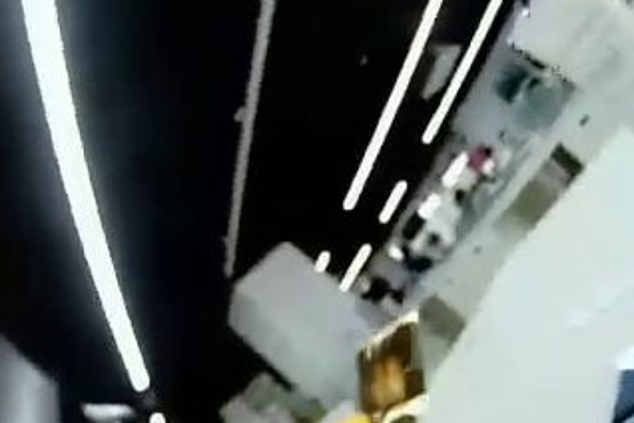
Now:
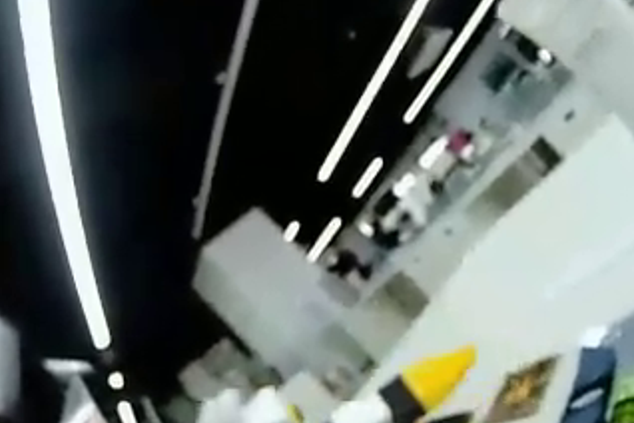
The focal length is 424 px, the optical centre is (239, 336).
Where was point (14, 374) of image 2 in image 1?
[54, 421]
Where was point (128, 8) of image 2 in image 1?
[142, 51]
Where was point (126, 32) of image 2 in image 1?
[142, 75]
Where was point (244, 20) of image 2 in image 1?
[256, 54]
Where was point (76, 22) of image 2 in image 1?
[92, 68]
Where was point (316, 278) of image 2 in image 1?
[350, 306]
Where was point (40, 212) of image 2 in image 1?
[72, 258]
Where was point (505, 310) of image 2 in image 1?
[542, 332]
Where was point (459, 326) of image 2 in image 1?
[497, 350]
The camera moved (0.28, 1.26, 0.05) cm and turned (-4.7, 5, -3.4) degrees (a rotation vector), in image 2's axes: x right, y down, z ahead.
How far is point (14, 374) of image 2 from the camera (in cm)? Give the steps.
Match in image 1: (54, 421)
Lens distortion: too large to triangulate
Depth ≈ 84.6 cm
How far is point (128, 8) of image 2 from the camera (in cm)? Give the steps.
Match in image 1: (142, 51)
Lens distortion: too large to triangulate
Depth ≈ 190.0 cm
